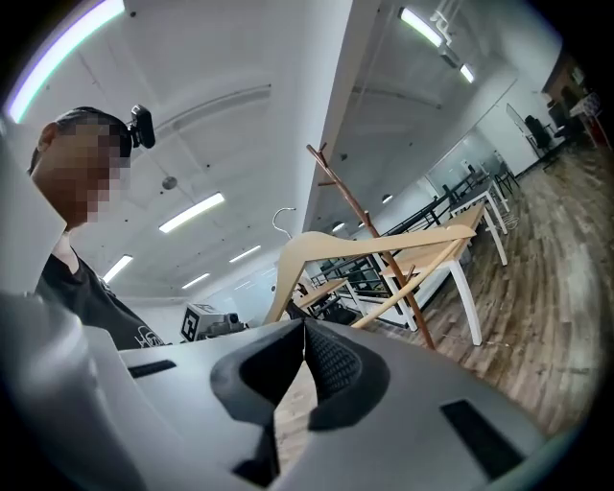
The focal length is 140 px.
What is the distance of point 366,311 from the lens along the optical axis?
7.004 feet

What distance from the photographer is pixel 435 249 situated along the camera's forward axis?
0.91 metres

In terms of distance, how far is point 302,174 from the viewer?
80.11 inches

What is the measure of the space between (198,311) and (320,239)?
0.23 m

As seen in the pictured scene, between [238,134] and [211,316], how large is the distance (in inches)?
105.18

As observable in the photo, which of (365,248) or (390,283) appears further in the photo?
(390,283)

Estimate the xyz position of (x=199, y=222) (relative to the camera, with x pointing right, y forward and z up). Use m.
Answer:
(-2.638, 3.028, 0.570)

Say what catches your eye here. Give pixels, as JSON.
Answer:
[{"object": "coat rack", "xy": [370, 229]}, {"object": "hanger", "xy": [384, 246]}]

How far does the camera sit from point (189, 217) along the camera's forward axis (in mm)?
1877

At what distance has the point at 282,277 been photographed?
0.22 metres

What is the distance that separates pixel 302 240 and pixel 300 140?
6.265 ft

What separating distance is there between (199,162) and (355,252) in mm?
2857

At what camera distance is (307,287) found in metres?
3.61

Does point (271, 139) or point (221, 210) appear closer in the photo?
point (271, 139)

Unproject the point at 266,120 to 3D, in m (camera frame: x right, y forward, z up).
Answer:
(-0.661, 1.850, 2.006)

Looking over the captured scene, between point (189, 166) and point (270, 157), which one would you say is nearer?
point (189, 166)

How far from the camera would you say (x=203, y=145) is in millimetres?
1671

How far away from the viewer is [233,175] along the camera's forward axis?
2545mm
